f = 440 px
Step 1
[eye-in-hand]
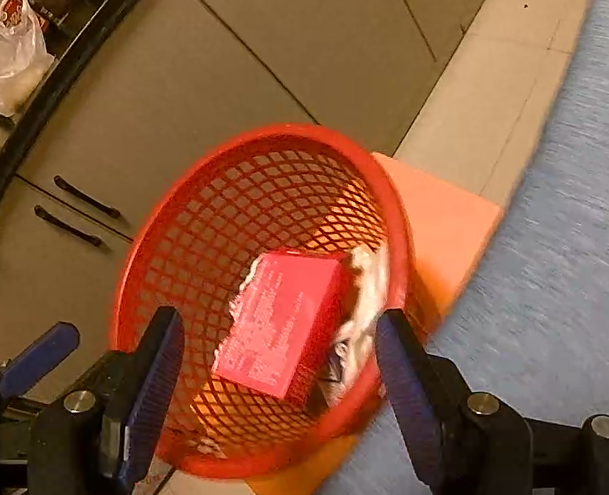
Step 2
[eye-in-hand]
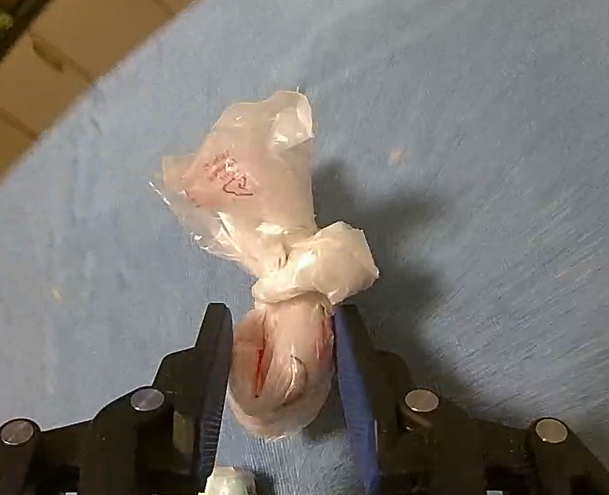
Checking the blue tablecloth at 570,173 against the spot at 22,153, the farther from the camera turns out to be the spot at 22,153.
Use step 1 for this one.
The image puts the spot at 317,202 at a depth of 30.9 cm.
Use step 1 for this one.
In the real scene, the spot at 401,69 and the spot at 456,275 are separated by 79.8 cm, point to point.
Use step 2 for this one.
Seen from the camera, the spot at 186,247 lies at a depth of 21.7 cm.
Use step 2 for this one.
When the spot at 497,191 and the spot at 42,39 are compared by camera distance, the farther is the spot at 42,39.
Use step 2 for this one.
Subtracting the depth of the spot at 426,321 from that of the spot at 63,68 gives 105.7 cm.
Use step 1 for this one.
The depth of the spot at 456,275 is 34.9 cm.
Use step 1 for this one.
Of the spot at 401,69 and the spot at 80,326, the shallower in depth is the spot at 80,326.
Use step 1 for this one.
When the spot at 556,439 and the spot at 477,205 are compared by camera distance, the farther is the spot at 477,205.
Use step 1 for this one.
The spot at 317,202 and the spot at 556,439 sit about 25.2 cm from each other.
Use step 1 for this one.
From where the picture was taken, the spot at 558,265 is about 14.7 cm away.
